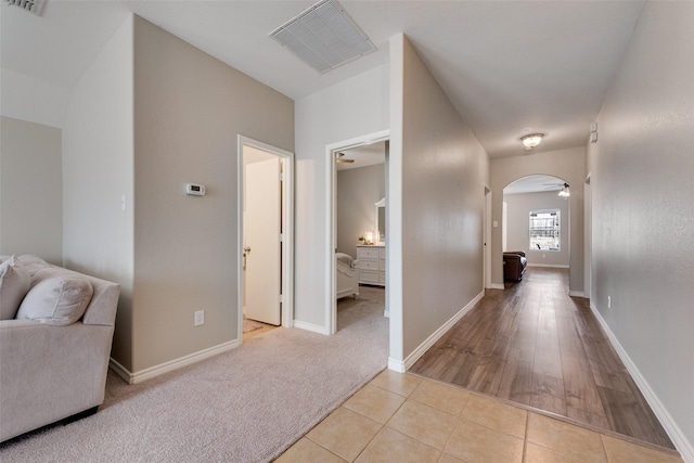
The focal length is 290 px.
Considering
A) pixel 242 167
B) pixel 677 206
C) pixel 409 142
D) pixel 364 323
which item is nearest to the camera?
pixel 677 206

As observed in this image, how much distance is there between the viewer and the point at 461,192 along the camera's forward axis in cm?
381

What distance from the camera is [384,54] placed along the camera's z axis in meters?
2.54

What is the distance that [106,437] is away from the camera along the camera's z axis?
153cm

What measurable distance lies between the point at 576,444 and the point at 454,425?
23.5 inches

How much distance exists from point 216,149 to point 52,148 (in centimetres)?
218

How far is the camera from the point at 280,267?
3.34m

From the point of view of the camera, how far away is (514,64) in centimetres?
266

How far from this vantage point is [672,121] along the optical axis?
5.19 ft

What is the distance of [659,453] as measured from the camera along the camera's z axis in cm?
144

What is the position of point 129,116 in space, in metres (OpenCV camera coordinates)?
(-1.56, -0.83, 2.09)

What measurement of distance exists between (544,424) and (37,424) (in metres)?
2.74

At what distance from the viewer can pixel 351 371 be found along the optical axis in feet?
7.43

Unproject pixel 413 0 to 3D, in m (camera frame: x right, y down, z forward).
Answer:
(0.44, -1.53, 1.93)

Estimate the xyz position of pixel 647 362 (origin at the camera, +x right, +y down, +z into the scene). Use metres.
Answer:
(2.00, 0.87, 1.93)

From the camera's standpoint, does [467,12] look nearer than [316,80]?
Yes

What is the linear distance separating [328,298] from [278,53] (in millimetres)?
2363

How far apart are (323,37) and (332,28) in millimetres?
121

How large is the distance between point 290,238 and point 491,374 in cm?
229

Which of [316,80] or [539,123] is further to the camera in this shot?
[539,123]

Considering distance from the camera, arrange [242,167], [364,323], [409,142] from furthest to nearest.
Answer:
1. [364,323]
2. [242,167]
3. [409,142]

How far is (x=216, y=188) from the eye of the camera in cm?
257
